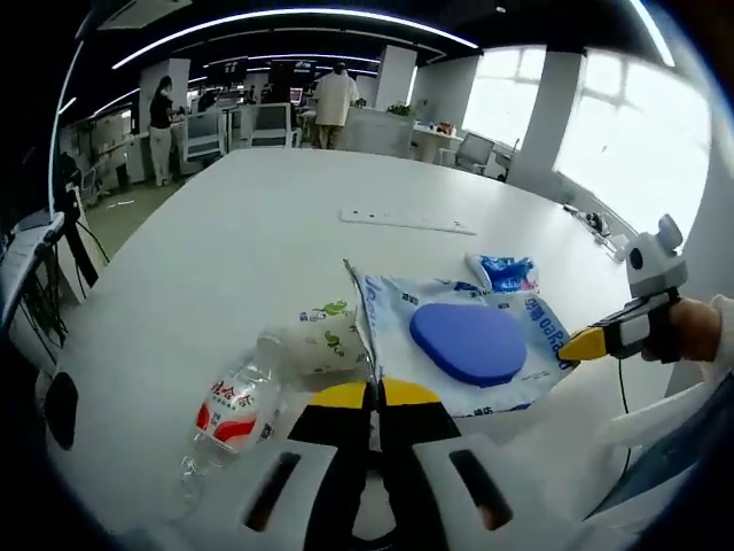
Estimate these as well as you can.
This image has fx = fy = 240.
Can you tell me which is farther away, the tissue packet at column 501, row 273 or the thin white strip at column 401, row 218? thin white strip
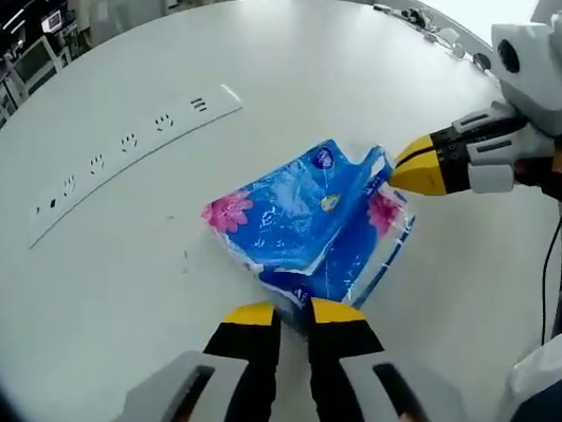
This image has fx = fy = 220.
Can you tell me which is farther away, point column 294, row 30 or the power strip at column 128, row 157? point column 294, row 30
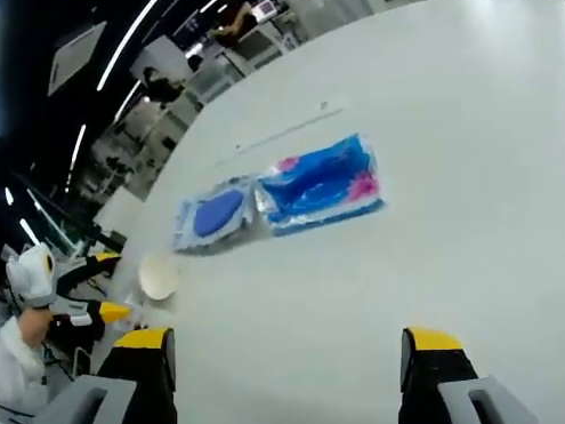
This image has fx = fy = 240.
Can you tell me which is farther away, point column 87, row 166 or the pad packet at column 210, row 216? point column 87, row 166
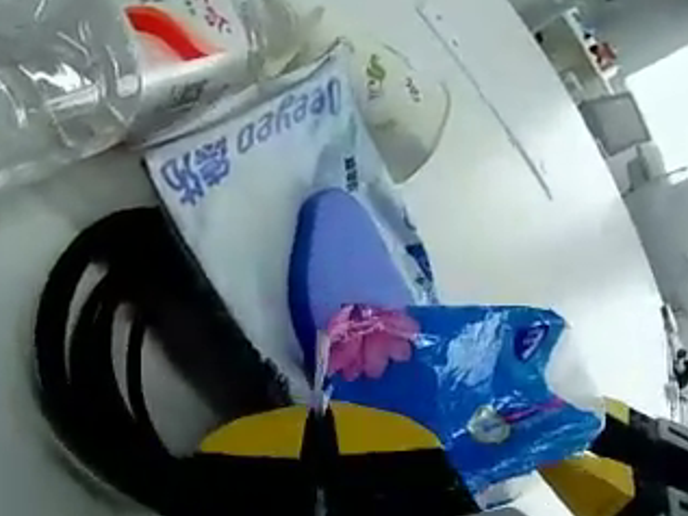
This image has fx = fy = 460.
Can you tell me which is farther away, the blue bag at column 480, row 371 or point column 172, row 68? blue bag at column 480, row 371
